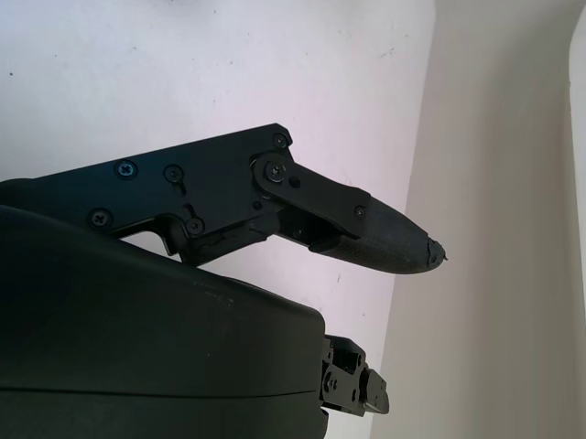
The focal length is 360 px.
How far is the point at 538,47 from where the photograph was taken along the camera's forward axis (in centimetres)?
59.2

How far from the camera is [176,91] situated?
22.2 cm

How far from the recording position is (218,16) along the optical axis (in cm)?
25.1

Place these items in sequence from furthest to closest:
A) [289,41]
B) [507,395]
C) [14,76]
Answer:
[507,395] > [289,41] > [14,76]

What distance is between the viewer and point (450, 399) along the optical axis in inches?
18.87

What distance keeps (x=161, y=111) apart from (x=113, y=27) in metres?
0.05

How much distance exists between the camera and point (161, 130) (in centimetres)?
21.4

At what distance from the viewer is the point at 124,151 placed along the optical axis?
194 mm

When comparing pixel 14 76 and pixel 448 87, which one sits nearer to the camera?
pixel 14 76

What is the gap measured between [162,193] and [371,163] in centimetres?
42.9

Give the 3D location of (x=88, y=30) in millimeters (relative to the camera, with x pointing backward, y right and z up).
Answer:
(-177, -105, 94)

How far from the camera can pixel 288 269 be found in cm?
32.9

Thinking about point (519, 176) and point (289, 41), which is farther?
point (519, 176)

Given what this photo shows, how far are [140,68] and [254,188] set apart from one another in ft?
0.53

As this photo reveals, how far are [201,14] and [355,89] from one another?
0.24 meters

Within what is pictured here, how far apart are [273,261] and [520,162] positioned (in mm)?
442

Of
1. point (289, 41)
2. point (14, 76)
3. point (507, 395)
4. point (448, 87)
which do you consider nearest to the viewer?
point (14, 76)

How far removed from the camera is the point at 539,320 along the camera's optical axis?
0.46m

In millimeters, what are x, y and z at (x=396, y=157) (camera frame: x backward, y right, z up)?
(-559, 148, 97)

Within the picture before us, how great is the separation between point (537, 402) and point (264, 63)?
0.49m

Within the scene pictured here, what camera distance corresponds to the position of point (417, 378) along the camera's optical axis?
19.87 inches

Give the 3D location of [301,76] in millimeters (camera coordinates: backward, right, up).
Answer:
(-339, 1, 136)
